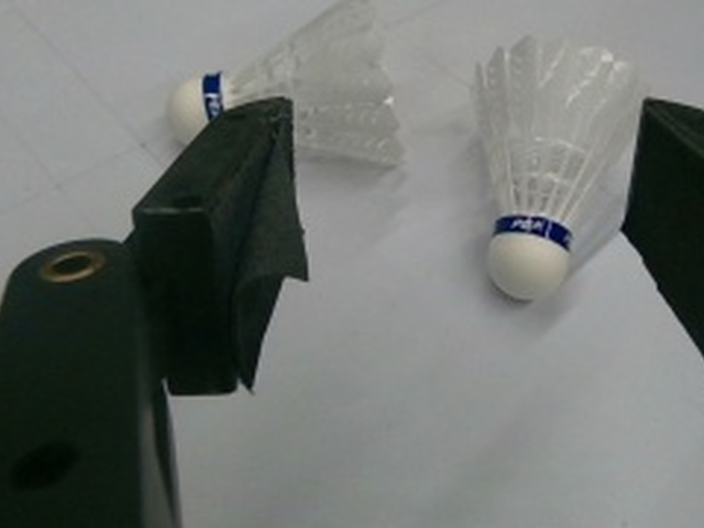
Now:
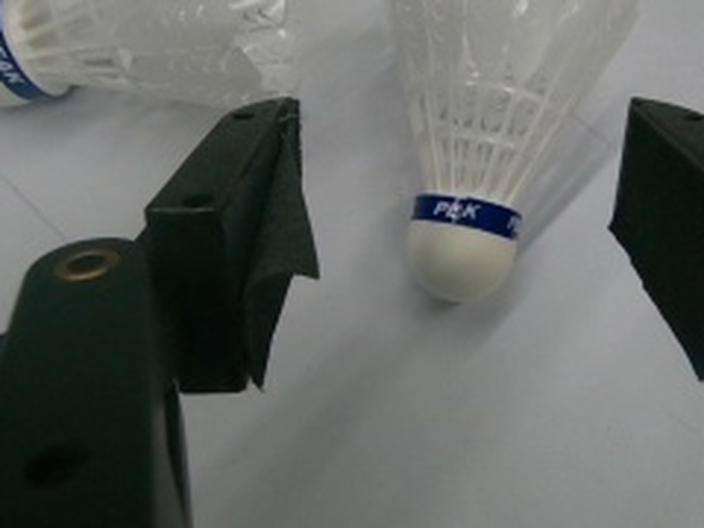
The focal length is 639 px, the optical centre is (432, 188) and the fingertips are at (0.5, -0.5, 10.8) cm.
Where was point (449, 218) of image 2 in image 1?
[523, 229]
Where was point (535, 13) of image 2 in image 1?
[584, 96]
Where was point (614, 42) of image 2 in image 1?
[635, 121]
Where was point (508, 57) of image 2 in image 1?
[565, 123]
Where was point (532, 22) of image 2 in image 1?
[582, 101]
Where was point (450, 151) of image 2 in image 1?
[523, 185]
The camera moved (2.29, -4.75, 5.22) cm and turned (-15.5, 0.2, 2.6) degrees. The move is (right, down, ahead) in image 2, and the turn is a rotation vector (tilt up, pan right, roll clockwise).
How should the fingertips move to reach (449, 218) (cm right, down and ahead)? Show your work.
Same point in image 1: (523, 229)
Lens distortion: small
With the camera's turn undone = (523, 229) rotated by (15.5, -0.2, -2.6) degrees = (520, 50)
Disparity in y = 50 − 218 = -168 px
Pixels from centre = 50 − 188 = -138 px
Depth = (focal length × move down − pixels from centre × move ahead) ÷ disparity = (639 × (-4.75) − (-138) × 5.22) ÷ (-168) = (-3035.25 − (-720.36)) ÷ (-168) = -2314.89 ÷ (-168) = 13.8 cm
Right of the camera = (x − centre x) × depth ÷ focal length = (449 − 432) × 13.8 ÷ 639 = 0.4 cm
Down from the camera = (y − centre y) × depth ÷ focal length = (218 − 188) × 13.8 ÷ 639 = 0.6 cm
Offset = (right, down, depth) − fingertips = (0.4, 0.6, 13.8) − (0.5, -0.5, 10.8) = (-0.1, 1.1, 3.0) cm
Between the fingers? no
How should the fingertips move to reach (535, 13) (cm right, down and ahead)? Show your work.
Same point in image 1: (584, 96)
Lens distortion: small
With the camera's turn undone = (584, 96) rotated by (15.5, -0.2, -2.6) degrees = (585, -100)
Disparity in y = -100 − 13 = -113 px
Pixels from centre = -100 − 188 = -288 px
Depth = (focal length × move down − pixels from centre × move ahead) ÷ disparity = (639 × (-4.75) − (-288) × 5.22) ÷ (-113) = (-3035.25 − (-1503.36)) ÷ (-113) = -1531.89 ÷ (-113) = 13.6 cm
Right of the camera = (x − centre x) × depth ÷ focal length = (535 − 432) × 13.6 ÷ 639 = 2.2 cm
Down from the camera = (y − centre y) × depth ÷ focal length = (13 − 188) × 13.6 ÷ 639 = -3.7 cm
Offset = (right, down, depth) − fingertips = (2.2, -3.7, 13.6) − (0.5, -0.5, 10.8) = (1.7, -3.2, 2.8) cm
Between the fingers? no
